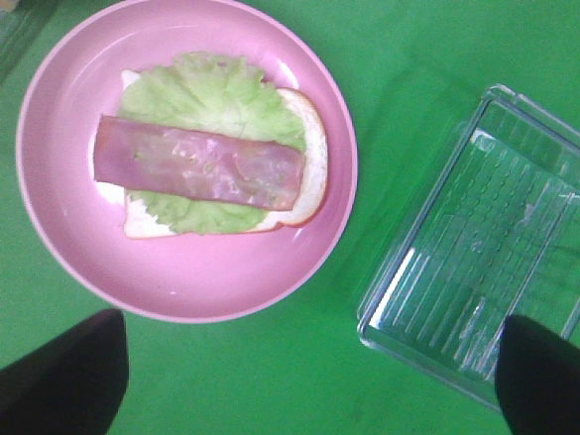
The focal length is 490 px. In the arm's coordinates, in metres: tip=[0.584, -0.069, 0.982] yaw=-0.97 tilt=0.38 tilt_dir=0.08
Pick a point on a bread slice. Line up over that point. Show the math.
Bread slice: at (140, 225)
Where the gripper would land: (246, 252)
Error right in the image ~ -0.066 m
Error up in the image ~ 0.020 m
Image right, in the arm's axes = (cos(yaw), sin(yaw)) = (cos(-0.97), sin(-0.97)) = (0.565, -0.825)
Image up, in the arm's axes = (-sin(yaw), cos(yaw)) = (0.825, 0.565)
Move = error right * image right + error up * image up = -0.066 * (0.565, -0.825) + 0.020 * (0.825, 0.565) = (-0.021, 0.066) m
Target = tip + move = (0.584, -0.069) + (-0.021, 0.066) = (0.563, -0.003) m
Distance to move = sqrt((-0.021)**2 + 0.066**2) = 0.069 m
Lined up already (within 0.02 m)? 0.069 >= 0.02, so no
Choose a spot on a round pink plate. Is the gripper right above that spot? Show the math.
Round pink plate: at (188, 277)
Where the gripper would land: (246, 252)
Error right in the image ~ -0.038 m
Error up in the image ~ -0.016 m
Image right, in the arm's axes = (cos(yaw), sin(yaw)) = (cos(-0.97), sin(-0.97)) = (0.565, -0.825)
Image up, in the arm's axes = (-sin(yaw), cos(yaw)) = (0.825, 0.565)
Move = error right * image right + error up * image up = -0.038 * (0.565, -0.825) + (-0.016) * (0.825, 0.565) = (-0.035, 0.022) m
Target = tip + move = (0.584, -0.069) + (-0.035, 0.022) = (0.549, -0.047) m
Distance to move = sqrt((-0.035)**2 + 0.022**2) = 0.041 m
Lined up (within 0.02 m)? 0.041 >= 0.02, so no
